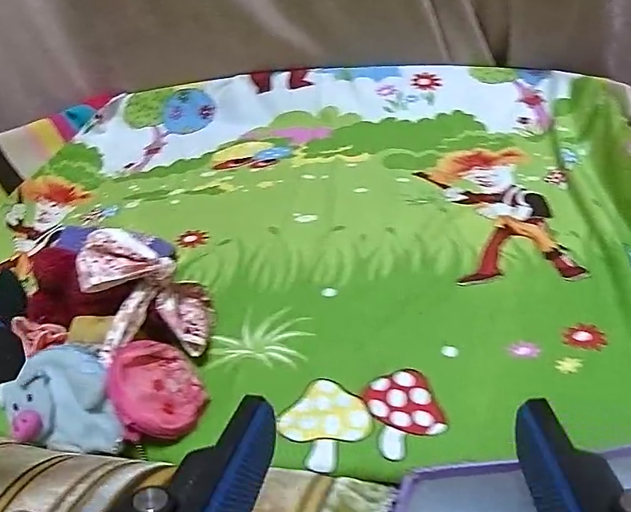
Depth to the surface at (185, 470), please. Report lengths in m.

approx. 0.089 m

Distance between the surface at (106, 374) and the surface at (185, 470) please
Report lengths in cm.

approx. 25.5 cm

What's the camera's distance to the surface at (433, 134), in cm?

approx. 64.3 cm

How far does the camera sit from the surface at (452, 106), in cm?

approx. 68.0 cm

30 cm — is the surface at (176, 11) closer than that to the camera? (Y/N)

N

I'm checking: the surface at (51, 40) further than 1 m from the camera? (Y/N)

N

